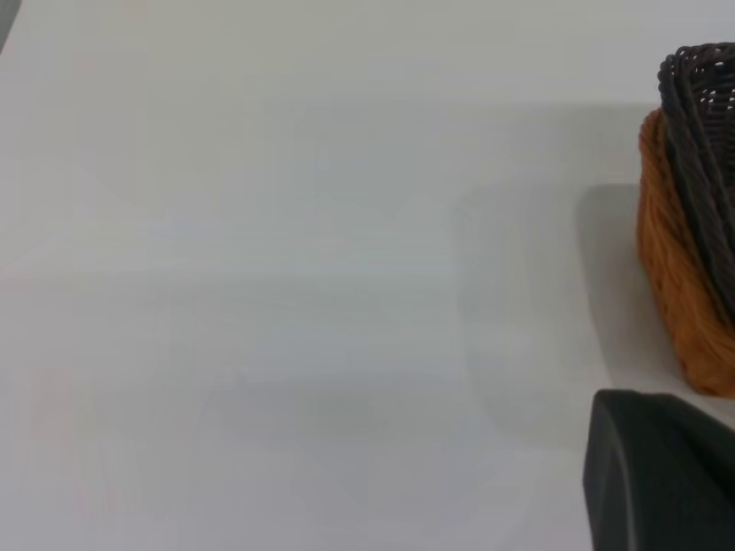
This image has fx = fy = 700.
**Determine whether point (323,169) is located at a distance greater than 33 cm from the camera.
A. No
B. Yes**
B

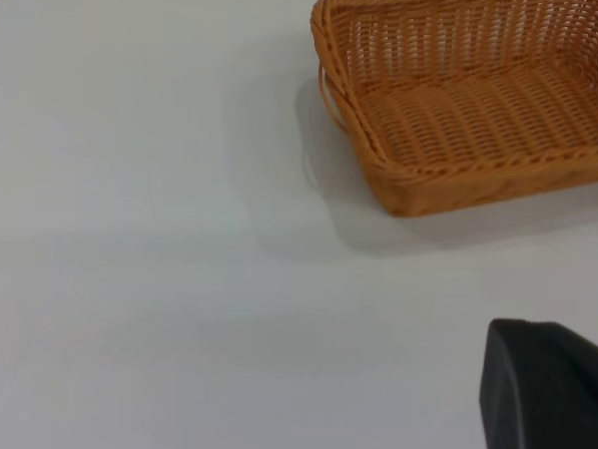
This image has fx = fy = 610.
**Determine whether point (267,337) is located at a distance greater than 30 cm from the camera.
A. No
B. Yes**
B

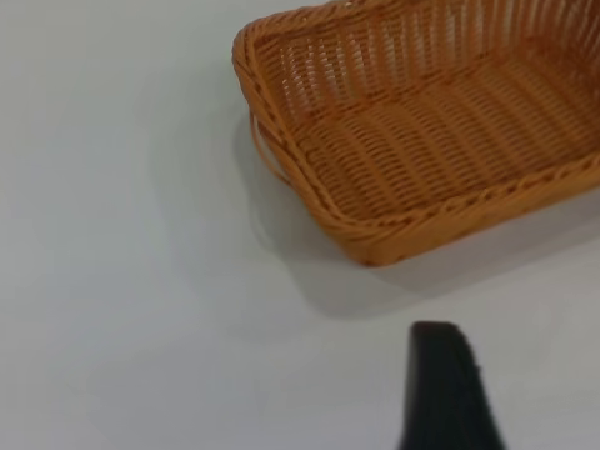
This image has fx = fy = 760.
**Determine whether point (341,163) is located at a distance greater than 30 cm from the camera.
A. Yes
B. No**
A

